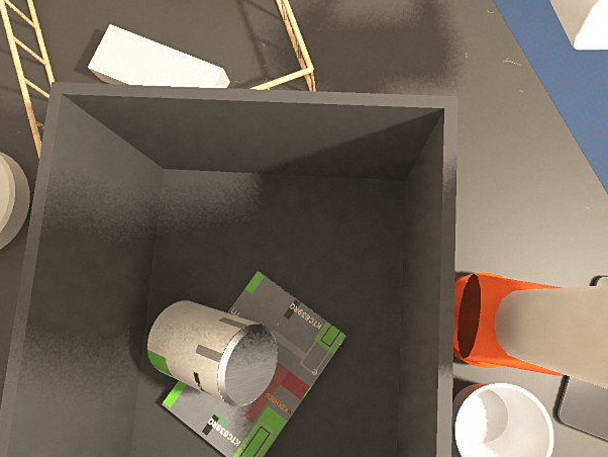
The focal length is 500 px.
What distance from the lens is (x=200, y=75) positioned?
56.9cm

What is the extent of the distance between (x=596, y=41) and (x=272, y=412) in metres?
0.434

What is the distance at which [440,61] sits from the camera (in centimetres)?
58.6

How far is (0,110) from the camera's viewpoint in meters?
0.619

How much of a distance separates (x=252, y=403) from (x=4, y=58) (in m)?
0.519

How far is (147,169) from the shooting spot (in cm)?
54.5

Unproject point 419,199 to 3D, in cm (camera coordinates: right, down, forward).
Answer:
(10.4, -2.6, 45.2)

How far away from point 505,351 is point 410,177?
20.4 centimetres

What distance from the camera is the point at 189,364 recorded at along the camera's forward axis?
17.67 inches

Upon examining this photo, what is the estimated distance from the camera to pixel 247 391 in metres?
0.451

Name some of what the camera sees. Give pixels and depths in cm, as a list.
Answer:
- block (150, 64): 57.5 cm
- book (288, 385): 53.1 cm
- can (213, 352): 43.3 cm

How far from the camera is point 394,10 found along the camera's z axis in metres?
0.599

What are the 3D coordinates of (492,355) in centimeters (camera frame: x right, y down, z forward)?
(15.1, 10.1, 40.3)

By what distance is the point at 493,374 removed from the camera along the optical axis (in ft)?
1.749
